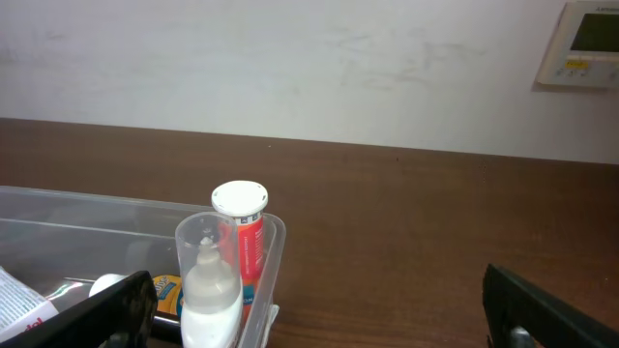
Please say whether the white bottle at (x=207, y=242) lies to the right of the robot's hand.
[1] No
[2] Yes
1
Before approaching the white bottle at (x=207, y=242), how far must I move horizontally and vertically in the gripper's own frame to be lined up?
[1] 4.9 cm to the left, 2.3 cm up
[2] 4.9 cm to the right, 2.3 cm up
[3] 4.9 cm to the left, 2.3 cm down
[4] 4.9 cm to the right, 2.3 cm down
3
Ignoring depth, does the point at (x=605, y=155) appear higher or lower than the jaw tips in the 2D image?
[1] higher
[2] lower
1
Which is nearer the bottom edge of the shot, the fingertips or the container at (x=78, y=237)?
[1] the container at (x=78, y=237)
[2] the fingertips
2
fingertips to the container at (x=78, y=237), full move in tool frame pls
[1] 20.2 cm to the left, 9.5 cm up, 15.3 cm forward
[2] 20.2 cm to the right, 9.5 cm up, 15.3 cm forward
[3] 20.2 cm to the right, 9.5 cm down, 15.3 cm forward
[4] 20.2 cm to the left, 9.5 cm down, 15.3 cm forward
4
